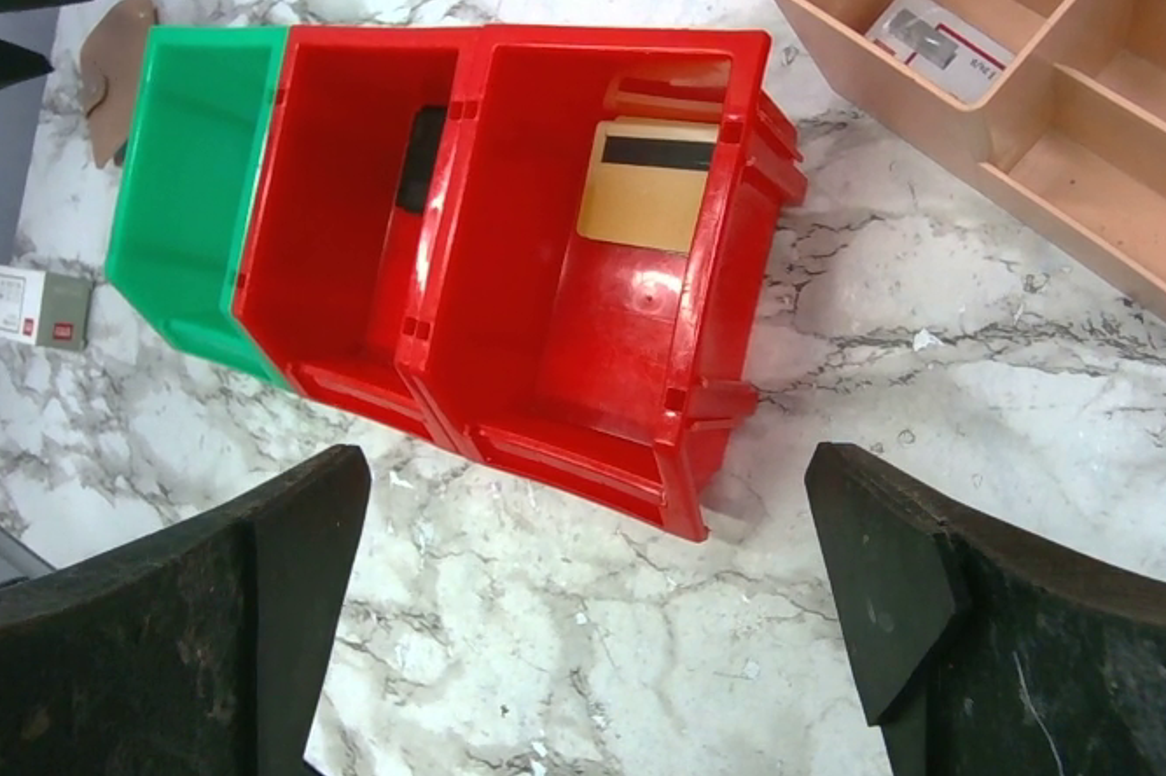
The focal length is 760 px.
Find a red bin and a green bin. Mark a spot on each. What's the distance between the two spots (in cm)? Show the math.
Red bin: at (560, 413), depth ≈ 36.0 cm
Green bin: at (177, 221), depth ≈ 43.6 cm
Offset across the image ≈ 25.3 cm
Depth offset = 43.6 - 36.0 = 7.6 cm
Distance = sqrt(offset across the image^2 + depth offset^2) = sqrt(25.3^2 + 7.6^2) = 26.4 cm
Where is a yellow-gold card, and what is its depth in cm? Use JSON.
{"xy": [649, 175], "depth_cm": 33.9}
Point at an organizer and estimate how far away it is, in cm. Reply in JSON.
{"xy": [1137, 135], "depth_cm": 21.7}
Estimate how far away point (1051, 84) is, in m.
0.227
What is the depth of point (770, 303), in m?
0.317
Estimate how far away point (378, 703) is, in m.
0.406
